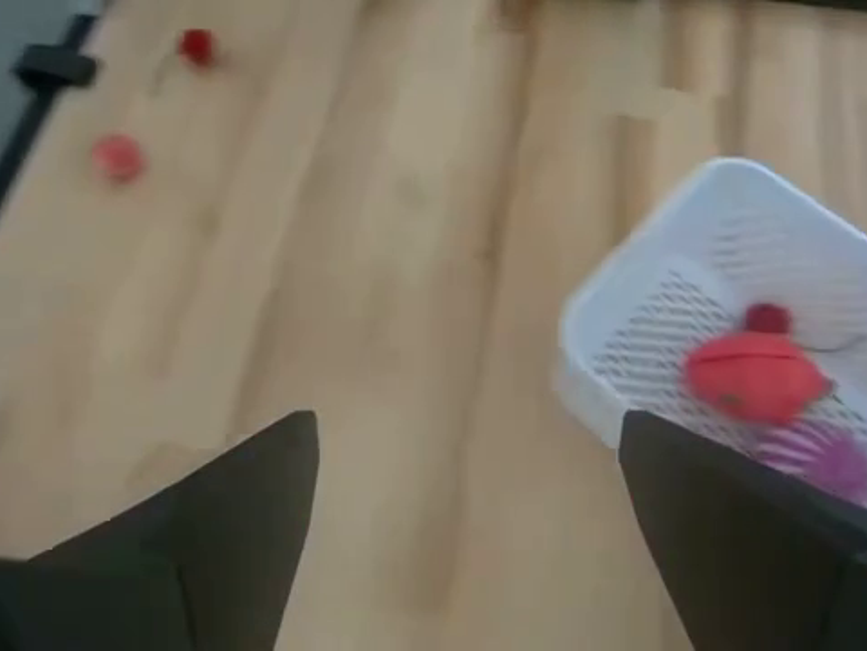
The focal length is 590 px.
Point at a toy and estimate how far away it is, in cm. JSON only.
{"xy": [811, 451], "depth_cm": 28.1}
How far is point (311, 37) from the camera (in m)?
0.440
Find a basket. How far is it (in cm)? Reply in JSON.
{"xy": [739, 245], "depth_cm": 33.3}
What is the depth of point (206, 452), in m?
0.328
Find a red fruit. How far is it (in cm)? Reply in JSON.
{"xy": [750, 373], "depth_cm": 29.5}
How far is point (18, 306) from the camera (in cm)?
36.3
